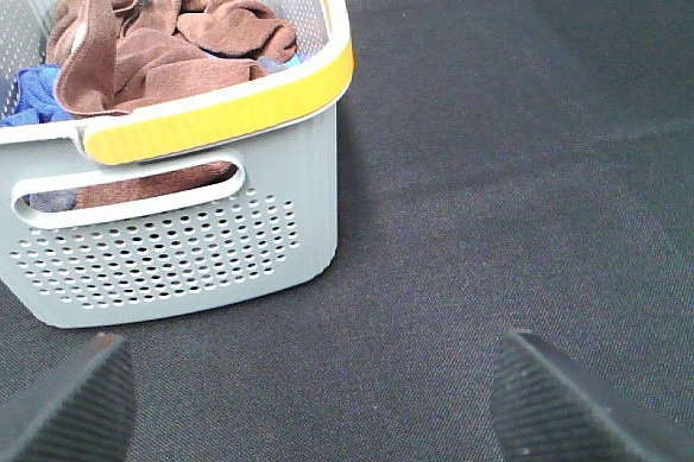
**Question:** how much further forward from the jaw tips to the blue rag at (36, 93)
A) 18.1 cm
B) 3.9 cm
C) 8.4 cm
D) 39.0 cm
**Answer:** D

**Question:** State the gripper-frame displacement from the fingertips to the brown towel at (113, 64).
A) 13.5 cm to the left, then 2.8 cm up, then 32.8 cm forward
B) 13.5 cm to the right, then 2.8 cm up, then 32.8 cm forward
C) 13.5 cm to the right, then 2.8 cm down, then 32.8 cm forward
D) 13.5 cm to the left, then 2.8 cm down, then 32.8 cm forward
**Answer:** A

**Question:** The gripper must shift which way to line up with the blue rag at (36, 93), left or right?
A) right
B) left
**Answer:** B

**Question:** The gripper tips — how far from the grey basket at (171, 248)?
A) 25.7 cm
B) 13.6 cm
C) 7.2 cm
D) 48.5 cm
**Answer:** A

